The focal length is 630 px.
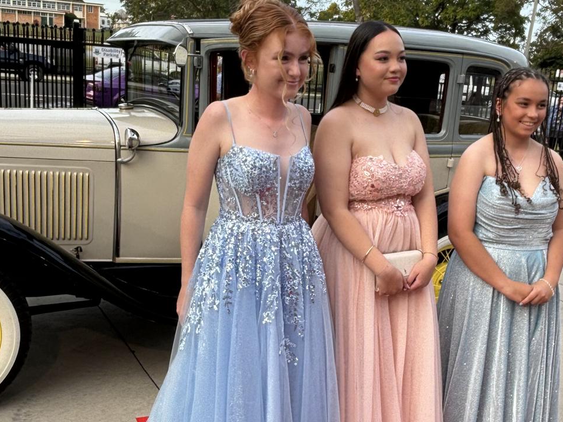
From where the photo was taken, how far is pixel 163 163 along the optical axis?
354 centimetres

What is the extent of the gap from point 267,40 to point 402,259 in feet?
3.00

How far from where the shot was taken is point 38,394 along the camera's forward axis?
10.7 ft

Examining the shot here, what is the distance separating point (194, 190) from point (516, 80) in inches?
50.4

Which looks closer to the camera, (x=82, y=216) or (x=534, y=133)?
(x=534, y=133)

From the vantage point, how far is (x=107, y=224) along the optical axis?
12.0 feet

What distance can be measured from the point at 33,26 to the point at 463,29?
70.1ft

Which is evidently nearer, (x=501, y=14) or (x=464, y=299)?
(x=464, y=299)

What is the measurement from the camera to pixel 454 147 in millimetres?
3994

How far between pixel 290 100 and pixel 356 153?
1.02ft

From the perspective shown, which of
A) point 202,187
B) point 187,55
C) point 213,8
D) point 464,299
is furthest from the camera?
point 213,8

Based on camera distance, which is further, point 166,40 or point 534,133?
point 166,40

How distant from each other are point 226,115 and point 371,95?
0.57 meters

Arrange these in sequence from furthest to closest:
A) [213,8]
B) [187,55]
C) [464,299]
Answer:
1. [213,8]
2. [187,55]
3. [464,299]

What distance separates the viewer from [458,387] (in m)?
2.48

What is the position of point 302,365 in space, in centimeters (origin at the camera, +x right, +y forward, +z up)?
(7, 211, -52)

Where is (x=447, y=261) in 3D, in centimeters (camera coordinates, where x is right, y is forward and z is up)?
(113, 425, -34)

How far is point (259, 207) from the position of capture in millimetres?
2140

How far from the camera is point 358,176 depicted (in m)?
2.29

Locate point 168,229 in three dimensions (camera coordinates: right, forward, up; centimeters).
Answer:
(-65, 367, -11)

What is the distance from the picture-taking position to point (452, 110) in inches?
155

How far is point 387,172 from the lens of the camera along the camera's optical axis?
2.27 metres

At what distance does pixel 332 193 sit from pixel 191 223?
519mm
